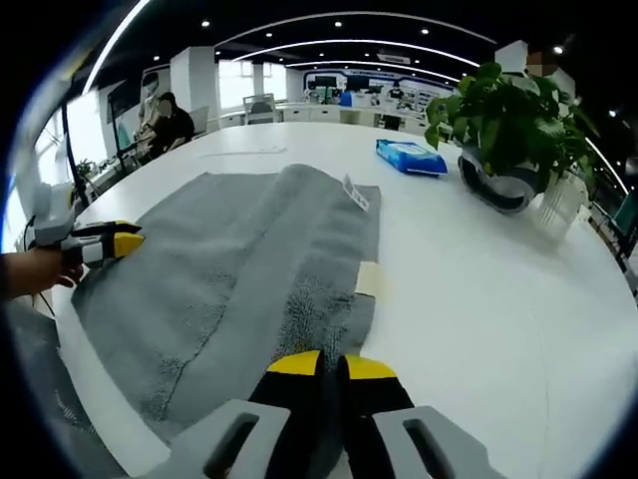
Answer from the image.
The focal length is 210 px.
### Next: point (x=376, y=333) or point (x=180, y=379), which is closer to the camera?
Point (x=180, y=379)

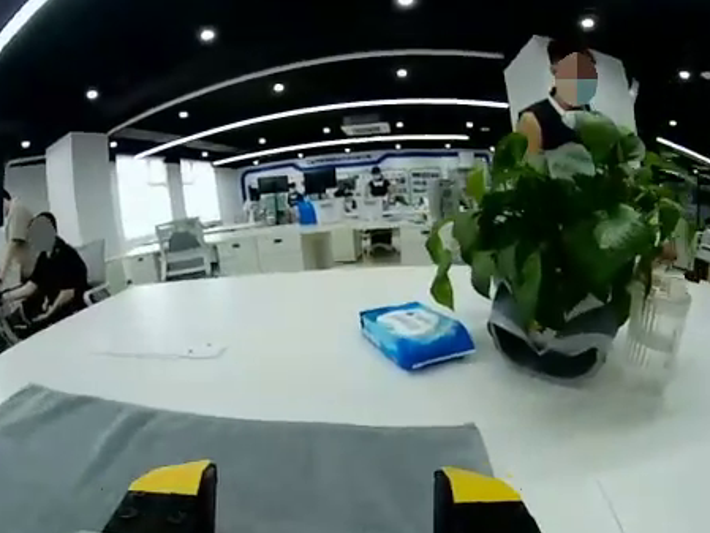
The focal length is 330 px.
### Next: point (x=519, y=456) or point (x=158, y=429), which is closer to the camera?
Point (x=519, y=456)

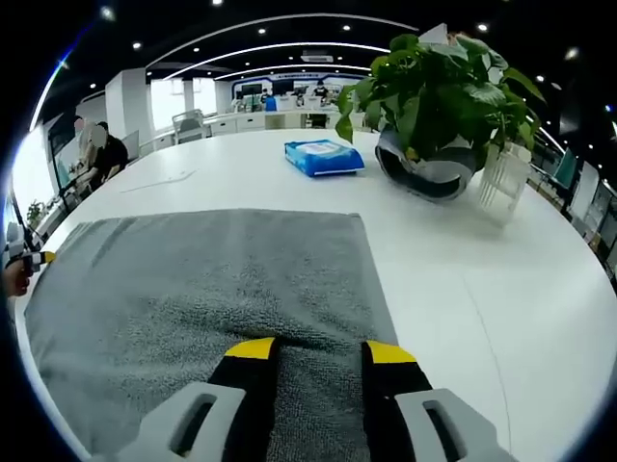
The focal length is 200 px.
### Next: point (x=214, y=94) or point (x=310, y=154), which is closer to the camera?
Point (x=310, y=154)

